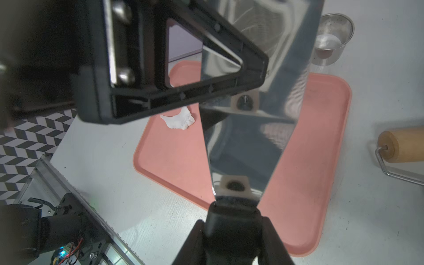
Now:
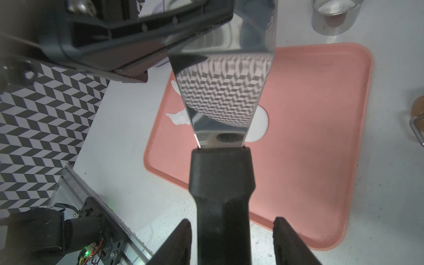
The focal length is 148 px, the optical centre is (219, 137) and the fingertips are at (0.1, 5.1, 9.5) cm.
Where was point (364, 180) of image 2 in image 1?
[337, 197]
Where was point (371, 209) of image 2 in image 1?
[341, 222]
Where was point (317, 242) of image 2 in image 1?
[295, 249]
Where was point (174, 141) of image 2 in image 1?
[167, 144]
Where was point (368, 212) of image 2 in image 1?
[338, 225]
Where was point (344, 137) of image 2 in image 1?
[323, 158]
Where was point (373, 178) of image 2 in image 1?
[344, 195]
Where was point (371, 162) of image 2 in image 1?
[343, 181]
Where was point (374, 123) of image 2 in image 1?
[348, 148]
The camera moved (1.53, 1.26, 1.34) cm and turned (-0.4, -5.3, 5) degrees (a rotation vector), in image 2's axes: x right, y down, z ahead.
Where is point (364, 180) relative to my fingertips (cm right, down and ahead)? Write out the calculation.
Match in image 1: (337, 197)
Lens distortion: small
Without the rotation = (337, 197) rotated by (0.4, 5.3, -5) degrees = (366, 189)
Parallax in y = 189 - 180 = 9 px, too small to triangulate
Depth by eye ≈ 17.7 cm
Right of the camera ≈ 17.3 cm
Down from the camera ≈ 4.8 cm
Offset = (right, down, depth) - fingertips = (17.3, 4.8, 17.7) - (0.1, 5.1, 9.5) = (17.2, -0.3, 8.2) cm
Between the fingers? no
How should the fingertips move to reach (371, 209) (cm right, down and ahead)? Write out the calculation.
Match in image 1: (341, 222)
Lens distortion: small
Without the rotation = (341, 222) rotated by (0.4, 5.3, -5) degrees = (373, 216)
Parallax in y = 216 - 209 = 7 px, too small to triangulate
Depth by eye ≈ 16.9 cm
Right of the camera ≈ 17.4 cm
Down from the camera ≈ 7.7 cm
Offset = (right, down, depth) - fingertips = (17.4, 7.7, 16.9) - (0.1, 5.1, 9.5) = (17.3, 2.6, 7.4) cm
Between the fingers? no
